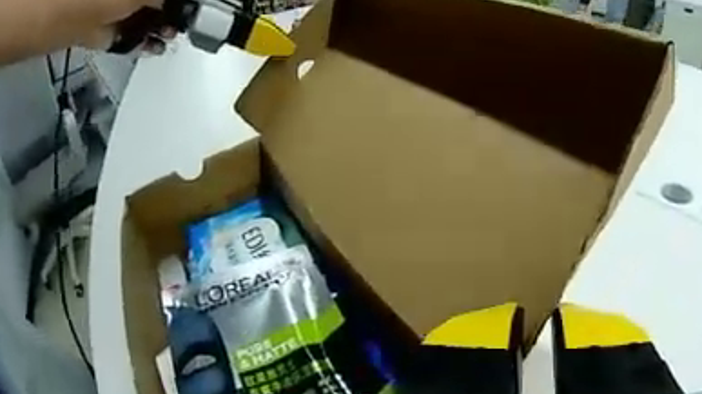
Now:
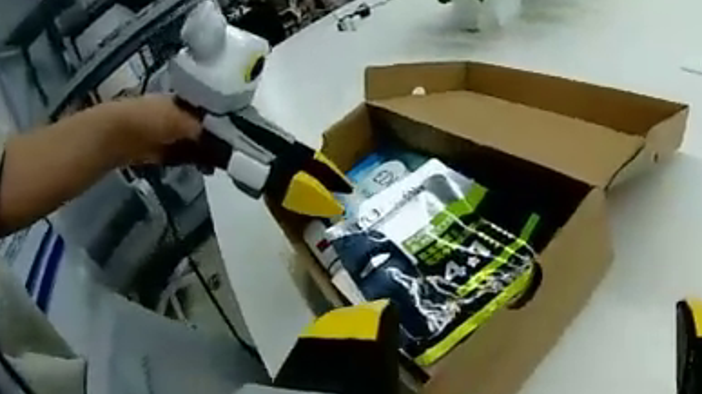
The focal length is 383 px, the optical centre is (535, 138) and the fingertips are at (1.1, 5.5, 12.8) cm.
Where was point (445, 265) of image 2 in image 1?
out of view
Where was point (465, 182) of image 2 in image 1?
[324, 295]
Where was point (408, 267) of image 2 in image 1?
[229, 389]
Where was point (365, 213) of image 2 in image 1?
[209, 287]
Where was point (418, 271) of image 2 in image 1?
out of view
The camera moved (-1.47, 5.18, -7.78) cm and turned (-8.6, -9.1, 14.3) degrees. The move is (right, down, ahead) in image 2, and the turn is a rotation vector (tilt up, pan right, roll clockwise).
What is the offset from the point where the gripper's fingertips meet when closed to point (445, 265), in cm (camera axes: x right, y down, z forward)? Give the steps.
In image 1: out of view, so can't triangulate
Estimated depth ≈ 22.8 cm
Right of the camera ≈ -5.7 cm
Down from the camera ≈ 8.0 cm
From the fingertips = (right, down, depth) − fingertips = (-5.7, 8.0, 22.8) − (1.1, 5.5, 12.8) = (-6.8, 2.5, 10.0) cm
Between the fingers? no
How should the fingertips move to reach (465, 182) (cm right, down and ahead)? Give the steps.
In image 1: (324, 295)
Lens distortion: too large to triangulate
Estimated depth ≈ 29.2 cm
Right of the camera = (x − centre x) × depth ÷ focal length = (465 − 535) × 29.2 ÷ 383 = -5.3 cm
Down from the camera = (y − centre y) × depth ÷ focal length = (182 − 138) × 29.2 ÷ 383 = 3.4 cm
From the fingertips = (right, down, depth) − fingertips = (-5.3, 3.4, 29.2) − (1.1, 5.5, 12.8) = (-6.4, -2.1, 16.4) cm
Between the fingers? no
